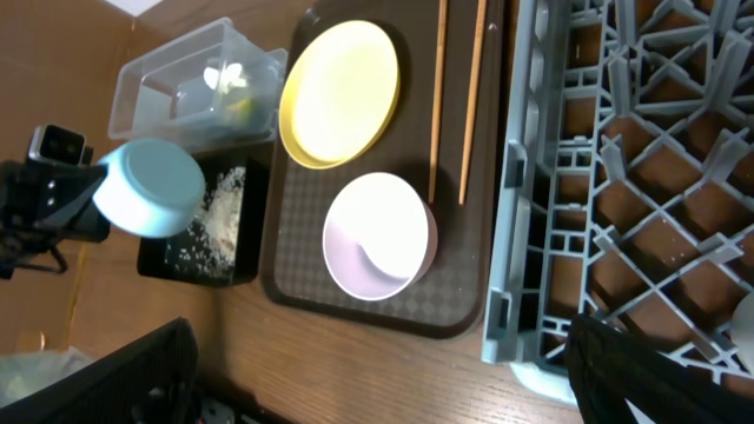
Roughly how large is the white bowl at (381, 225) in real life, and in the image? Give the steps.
True size ~ 11.2 cm
Opposite edges: (344, 188), (408, 284)
Size in pixels = sqrt((408 - 344)**2 + (284 - 188)**2) = 115 px
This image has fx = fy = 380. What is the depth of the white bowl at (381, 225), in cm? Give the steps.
Distance from the camera = focal length * true size / size in pixels = 380 * 11.2 / 115 = 37.0 cm
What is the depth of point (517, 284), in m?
0.250
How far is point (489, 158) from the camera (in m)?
0.348
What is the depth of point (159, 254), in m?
0.651
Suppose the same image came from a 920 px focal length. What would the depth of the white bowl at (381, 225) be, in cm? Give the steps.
Distance from the camera = focal length * true size / size in pixels = 920 * 11.2 / 115 = 89.6 cm
